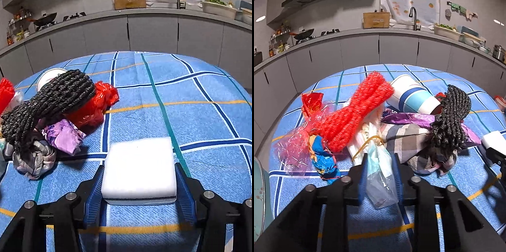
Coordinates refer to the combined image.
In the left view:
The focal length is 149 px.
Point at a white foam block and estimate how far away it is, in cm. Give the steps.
Pixel: (139, 155)
Edge pixels: (103, 173), (175, 170)
Size in pixels = sqrt((175 - 103)^2 + (173 - 170)^2) = 72 px
True size ≈ 5.4 cm
Depth = focal length * true size / size in pixels = 149 * 5.4 / 72 = 11.2 cm
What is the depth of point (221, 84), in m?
0.230
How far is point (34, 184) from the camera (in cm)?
13.0
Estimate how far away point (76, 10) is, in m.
1.313
